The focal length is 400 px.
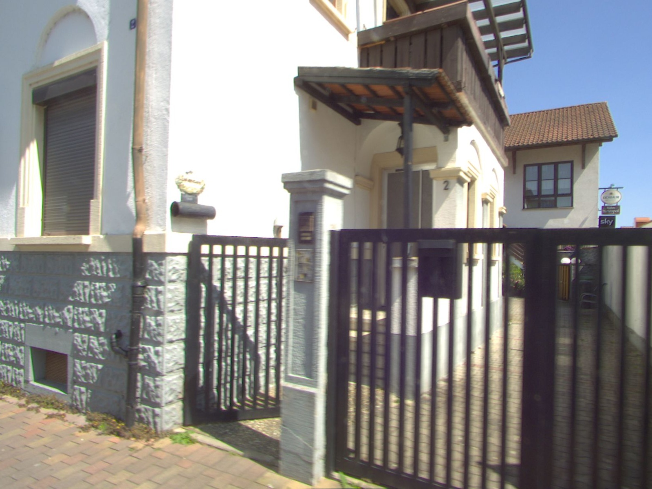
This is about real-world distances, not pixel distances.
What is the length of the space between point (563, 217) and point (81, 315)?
66.8 ft

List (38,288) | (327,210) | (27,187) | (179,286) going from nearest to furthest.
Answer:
1. (327,210)
2. (179,286)
3. (38,288)
4. (27,187)

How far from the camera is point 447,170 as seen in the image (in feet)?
17.4

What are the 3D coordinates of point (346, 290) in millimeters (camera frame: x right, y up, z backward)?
(138, -292, -2621)

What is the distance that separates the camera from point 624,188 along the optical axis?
17581mm

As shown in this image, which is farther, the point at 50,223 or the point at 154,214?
the point at 50,223

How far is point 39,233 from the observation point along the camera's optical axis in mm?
4575

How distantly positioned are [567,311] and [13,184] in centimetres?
1412

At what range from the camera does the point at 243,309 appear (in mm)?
3953

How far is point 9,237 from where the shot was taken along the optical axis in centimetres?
465

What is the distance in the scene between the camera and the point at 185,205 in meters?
3.39

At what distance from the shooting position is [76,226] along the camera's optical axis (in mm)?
4181

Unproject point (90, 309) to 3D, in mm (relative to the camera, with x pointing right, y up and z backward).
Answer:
(-2119, -567, -3737)

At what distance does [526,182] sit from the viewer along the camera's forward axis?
19.8 m

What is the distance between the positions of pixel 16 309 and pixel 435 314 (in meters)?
4.50

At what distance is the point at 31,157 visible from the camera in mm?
4551

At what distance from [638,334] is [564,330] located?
78.0 inches

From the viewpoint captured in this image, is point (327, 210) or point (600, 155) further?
point (600, 155)

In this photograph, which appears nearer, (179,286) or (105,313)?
(179,286)

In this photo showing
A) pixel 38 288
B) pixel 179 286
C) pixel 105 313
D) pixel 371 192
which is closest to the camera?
pixel 179 286

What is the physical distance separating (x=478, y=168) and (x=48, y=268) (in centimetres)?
599

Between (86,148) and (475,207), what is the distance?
5.59 m

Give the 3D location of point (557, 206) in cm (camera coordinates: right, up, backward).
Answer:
(1134, 180, -1897)
